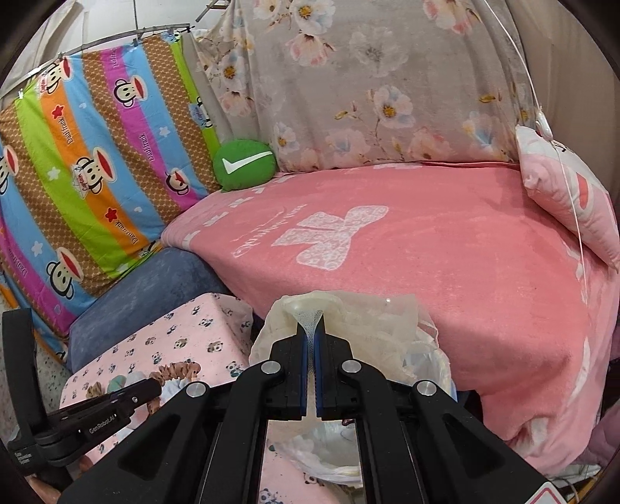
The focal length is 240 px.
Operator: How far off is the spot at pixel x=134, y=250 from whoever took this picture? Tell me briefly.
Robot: About 92.6 centimetres from the camera.
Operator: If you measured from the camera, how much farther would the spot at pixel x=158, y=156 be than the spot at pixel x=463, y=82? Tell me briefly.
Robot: Something like 42.6 centimetres.
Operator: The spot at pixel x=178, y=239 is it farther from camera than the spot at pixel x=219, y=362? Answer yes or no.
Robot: yes
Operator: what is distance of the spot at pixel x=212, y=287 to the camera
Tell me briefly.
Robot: The camera is 89.0 centimetres from the spot at pixel x=212, y=287.
